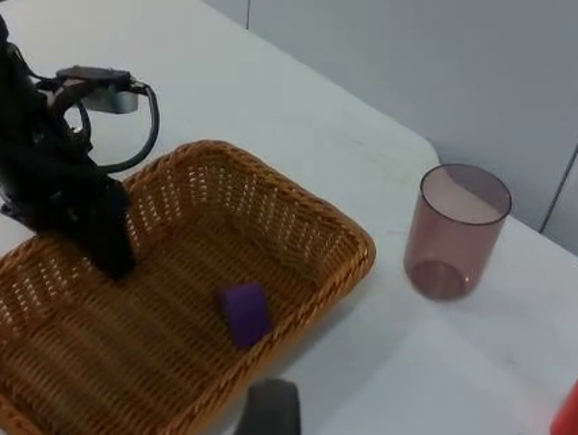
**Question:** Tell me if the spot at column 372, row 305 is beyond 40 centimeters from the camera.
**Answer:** yes

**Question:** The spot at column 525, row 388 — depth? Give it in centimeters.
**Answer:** About 63.4 centimeters.

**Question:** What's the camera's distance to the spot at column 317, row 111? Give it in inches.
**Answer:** Roughly 34.2 inches.

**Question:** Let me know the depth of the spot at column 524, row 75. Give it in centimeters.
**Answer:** It's roughly 73.6 centimeters from the lens.

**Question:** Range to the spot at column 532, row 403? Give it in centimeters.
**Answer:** It's 62.5 centimeters away.

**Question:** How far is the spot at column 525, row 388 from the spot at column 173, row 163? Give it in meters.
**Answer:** Around 0.330 meters.

